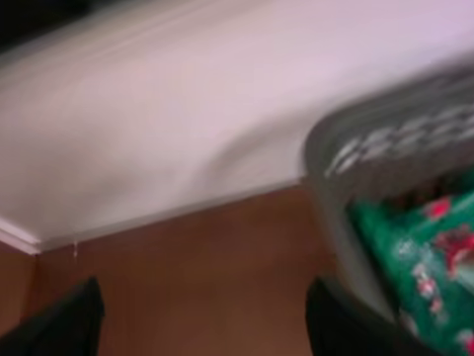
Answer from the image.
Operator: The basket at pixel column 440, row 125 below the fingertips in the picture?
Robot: no
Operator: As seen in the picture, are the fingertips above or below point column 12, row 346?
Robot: above
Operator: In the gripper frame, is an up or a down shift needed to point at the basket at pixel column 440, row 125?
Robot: down
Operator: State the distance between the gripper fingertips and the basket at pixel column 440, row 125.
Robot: approximately 14.4 inches
